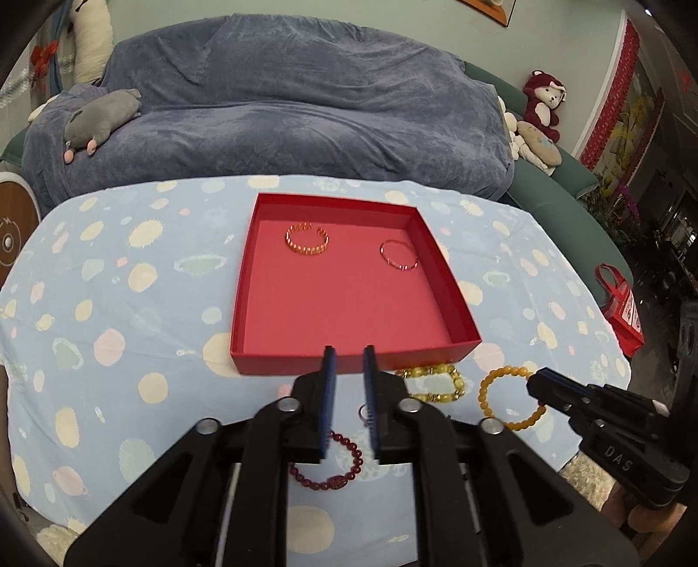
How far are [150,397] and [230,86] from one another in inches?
49.76

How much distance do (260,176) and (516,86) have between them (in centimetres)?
227.7

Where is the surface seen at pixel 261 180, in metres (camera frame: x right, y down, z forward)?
(-0.164, -0.193, 0.458)

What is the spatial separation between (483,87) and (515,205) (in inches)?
29.77

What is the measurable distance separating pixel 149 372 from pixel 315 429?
0.779 ft

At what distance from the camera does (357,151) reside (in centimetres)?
86.6

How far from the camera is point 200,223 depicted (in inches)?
13.86

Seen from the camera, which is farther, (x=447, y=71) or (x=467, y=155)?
(x=447, y=71)

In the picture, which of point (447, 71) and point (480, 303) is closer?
point (480, 303)

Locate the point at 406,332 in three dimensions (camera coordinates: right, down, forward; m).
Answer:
(0.065, 0.056, 0.302)

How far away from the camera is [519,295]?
1.289ft

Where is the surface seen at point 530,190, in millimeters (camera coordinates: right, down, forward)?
(874, -449, 1030)

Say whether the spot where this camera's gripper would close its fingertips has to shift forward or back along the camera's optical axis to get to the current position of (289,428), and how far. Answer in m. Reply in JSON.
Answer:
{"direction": "back", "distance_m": 0.062}

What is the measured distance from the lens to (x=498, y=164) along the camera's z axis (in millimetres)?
1084

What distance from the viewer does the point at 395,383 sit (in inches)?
3.54

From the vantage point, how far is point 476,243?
1.515 ft

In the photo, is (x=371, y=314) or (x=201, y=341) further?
(x=371, y=314)

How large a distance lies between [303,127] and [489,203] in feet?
2.14

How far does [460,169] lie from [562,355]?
92.0cm

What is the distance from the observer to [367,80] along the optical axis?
3.329ft

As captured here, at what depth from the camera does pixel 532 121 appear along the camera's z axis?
1447 mm

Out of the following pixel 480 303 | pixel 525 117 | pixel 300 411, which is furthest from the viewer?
pixel 525 117

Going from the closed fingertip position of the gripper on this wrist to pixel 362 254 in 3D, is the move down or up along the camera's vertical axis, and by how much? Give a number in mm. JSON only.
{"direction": "up", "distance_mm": 75}

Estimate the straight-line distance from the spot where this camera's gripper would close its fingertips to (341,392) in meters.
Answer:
0.13

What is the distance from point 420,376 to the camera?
0.27 metres

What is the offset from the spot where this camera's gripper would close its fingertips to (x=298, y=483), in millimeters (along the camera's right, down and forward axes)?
(-42, 133, 47)

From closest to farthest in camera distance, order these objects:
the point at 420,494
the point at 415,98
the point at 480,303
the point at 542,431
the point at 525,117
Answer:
the point at 420,494
the point at 542,431
the point at 480,303
the point at 415,98
the point at 525,117
